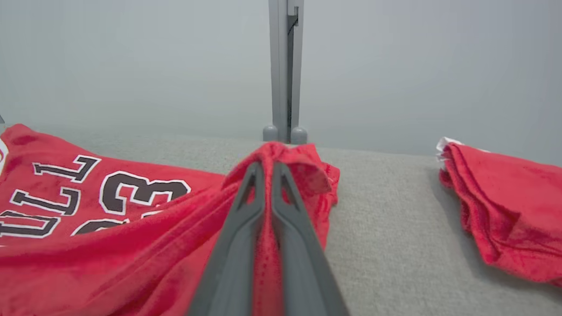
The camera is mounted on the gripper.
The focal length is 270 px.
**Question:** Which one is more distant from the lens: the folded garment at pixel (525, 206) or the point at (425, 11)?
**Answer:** point at (425, 11)

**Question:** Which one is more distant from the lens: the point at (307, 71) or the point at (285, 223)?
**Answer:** point at (307, 71)

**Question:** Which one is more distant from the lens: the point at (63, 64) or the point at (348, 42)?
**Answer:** point at (63, 64)

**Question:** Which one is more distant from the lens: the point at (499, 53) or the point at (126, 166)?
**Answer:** point at (499, 53)

